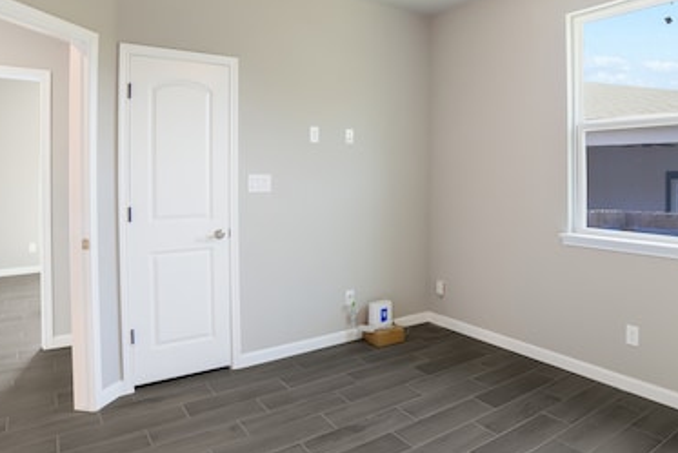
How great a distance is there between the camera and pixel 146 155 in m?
3.12

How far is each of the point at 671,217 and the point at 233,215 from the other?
281cm

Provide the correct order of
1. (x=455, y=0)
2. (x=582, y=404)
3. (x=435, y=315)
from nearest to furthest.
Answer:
(x=582, y=404) < (x=455, y=0) < (x=435, y=315)

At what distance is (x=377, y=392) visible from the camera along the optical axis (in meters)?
3.09

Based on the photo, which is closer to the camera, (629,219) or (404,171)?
(629,219)

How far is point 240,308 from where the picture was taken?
350 centimetres

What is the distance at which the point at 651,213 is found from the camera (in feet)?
9.14

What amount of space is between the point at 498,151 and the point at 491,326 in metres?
1.40

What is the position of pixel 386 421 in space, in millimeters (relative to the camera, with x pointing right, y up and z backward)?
(281, -1064, -2741)

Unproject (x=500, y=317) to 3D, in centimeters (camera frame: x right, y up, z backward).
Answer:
(129, -70, -372)

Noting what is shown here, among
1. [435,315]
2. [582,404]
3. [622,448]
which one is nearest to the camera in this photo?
[622,448]

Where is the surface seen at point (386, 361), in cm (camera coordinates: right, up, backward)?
(37, -96, -356)

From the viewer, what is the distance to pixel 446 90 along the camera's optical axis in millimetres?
4010

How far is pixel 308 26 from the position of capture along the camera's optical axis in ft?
11.6

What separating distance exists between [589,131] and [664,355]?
1437mm

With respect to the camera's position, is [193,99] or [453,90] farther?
[453,90]

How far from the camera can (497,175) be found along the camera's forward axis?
361cm

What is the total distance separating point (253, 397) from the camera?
3.09 metres

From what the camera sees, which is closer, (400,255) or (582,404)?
(582,404)

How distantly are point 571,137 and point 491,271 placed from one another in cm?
124

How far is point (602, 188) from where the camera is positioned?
9.96ft

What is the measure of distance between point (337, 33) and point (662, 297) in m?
2.90

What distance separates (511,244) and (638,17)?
1770mm
